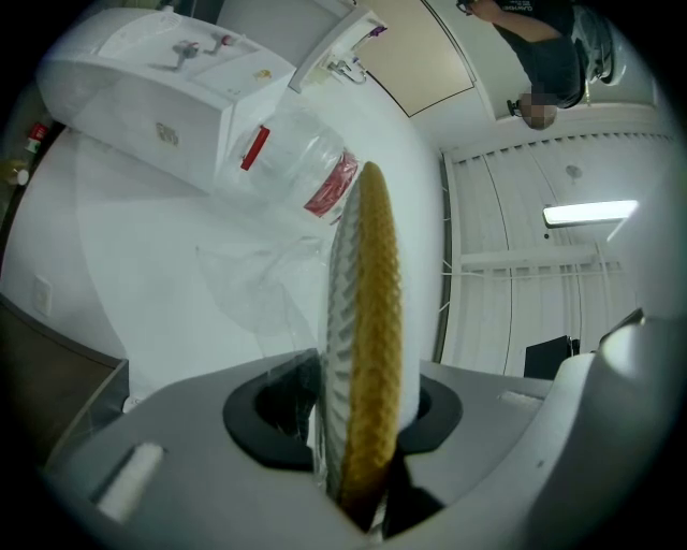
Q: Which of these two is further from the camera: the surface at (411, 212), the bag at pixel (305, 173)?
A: The surface at (411, 212)
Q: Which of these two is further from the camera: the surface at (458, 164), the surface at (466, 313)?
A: The surface at (458, 164)
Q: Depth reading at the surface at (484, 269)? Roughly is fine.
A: About 1.4 m
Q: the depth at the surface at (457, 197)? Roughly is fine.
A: About 1.9 m
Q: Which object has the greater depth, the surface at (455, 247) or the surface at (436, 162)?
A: The surface at (436, 162)
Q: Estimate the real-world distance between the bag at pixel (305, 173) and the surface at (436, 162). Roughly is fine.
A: About 2.7 m
